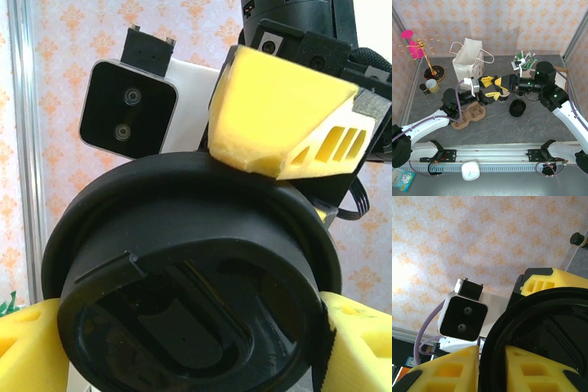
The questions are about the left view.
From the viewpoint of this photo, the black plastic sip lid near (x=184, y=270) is 7.0 cm away.
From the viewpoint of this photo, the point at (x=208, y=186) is 7.5 cm away.
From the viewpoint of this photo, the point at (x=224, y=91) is 8.0 cm away.
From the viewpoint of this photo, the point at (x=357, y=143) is 10.1 cm away.
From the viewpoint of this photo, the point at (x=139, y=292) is 7.2 cm away.
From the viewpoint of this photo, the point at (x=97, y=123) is 15.6 cm away.
